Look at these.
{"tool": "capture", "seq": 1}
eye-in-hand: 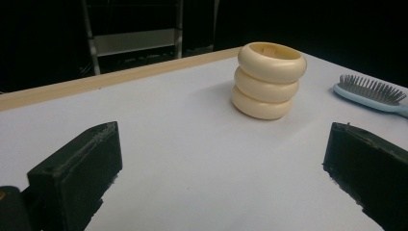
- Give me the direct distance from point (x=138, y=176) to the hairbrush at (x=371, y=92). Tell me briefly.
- roughly 18.5 inches
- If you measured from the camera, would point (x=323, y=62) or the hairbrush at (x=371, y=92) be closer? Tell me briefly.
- The hairbrush at (x=371, y=92) is nearer.
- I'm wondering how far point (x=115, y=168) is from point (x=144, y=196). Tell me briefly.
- Best guess: 5.6 inches.
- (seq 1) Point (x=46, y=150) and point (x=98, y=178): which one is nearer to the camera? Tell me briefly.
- That's point (x=98, y=178).
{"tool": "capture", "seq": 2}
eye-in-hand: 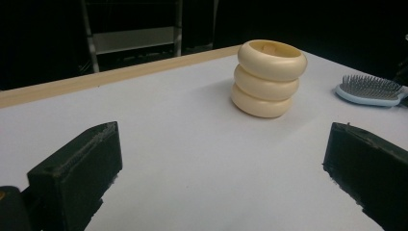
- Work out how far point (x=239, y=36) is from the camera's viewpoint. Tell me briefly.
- About 54.3 inches from the camera.
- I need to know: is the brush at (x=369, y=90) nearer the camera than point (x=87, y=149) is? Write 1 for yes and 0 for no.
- 0
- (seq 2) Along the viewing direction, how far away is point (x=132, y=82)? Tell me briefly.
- I'd say 15.1 inches.
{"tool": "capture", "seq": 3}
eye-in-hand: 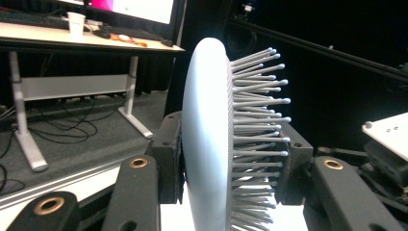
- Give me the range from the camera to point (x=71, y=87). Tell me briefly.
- Looks like 57.1 inches.
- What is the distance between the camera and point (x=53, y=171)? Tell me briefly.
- Estimated at 47.2 inches.
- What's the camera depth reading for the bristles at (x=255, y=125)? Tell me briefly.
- The bristles at (x=255, y=125) sits about 3.6 inches away.
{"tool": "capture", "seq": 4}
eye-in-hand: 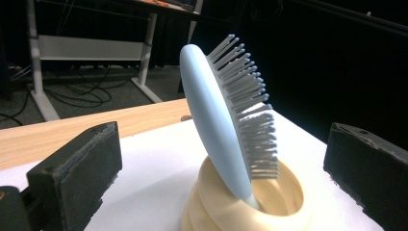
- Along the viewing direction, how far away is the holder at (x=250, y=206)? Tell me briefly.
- It's roughly 6.1 inches from the lens.
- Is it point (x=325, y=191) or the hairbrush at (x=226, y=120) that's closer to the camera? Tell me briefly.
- The hairbrush at (x=226, y=120) is closest.
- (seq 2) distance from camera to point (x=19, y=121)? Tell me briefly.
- Around 10.6 inches.
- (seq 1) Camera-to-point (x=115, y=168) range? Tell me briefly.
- 3.2 inches, roughly.
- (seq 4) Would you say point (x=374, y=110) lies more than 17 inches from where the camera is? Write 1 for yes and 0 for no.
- 1
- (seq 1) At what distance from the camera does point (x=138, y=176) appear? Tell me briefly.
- The depth is 8.9 inches.
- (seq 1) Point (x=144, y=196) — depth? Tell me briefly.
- That's 8.2 inches.
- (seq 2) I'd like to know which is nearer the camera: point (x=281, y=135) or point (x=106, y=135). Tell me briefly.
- That would be point (x=106, y=135).
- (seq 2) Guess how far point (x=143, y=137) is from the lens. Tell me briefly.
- 10.7 inches, roughly.
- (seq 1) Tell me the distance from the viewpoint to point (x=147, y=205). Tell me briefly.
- About 7.9 inches from the camera.
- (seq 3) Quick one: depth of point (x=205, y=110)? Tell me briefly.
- The depth is 3.0 inches.
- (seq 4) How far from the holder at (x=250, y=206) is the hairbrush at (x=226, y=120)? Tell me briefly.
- Estimated: 3.3 inches.
